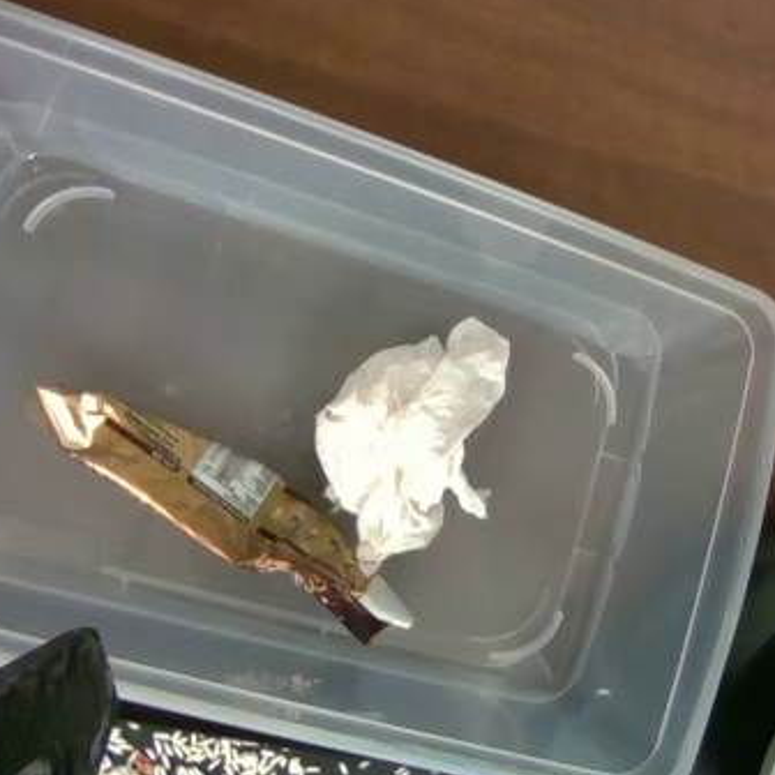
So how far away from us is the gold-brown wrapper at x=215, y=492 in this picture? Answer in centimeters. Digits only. 29.9
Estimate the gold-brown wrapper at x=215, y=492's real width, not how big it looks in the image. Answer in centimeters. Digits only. 3.7
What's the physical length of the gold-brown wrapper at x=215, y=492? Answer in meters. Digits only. 0.140
